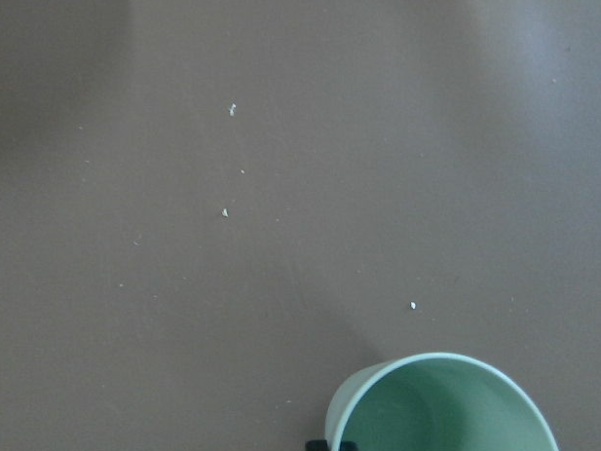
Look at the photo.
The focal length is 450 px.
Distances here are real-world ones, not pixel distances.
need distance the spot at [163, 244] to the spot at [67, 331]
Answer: The segment joining the spot at [163, 244] and the spot at [67, 331] has a length of 6.5 cm.
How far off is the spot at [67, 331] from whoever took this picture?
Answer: Looking through the camera, the spot at [67, 331] is about 23.2 cm away.
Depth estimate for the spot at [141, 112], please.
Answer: In this image, the depth of the spot at [141, 112] is roughly 25.2 cm.
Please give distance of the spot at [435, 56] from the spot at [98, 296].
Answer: The spot at [435, 56] and the spot at [98, 296] are 22.9 cm apart.
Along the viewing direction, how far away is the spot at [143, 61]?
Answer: Relative to the camera, the spot at [143, 61] sits at a depth of 25.6 cm.
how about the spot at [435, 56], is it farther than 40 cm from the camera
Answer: No
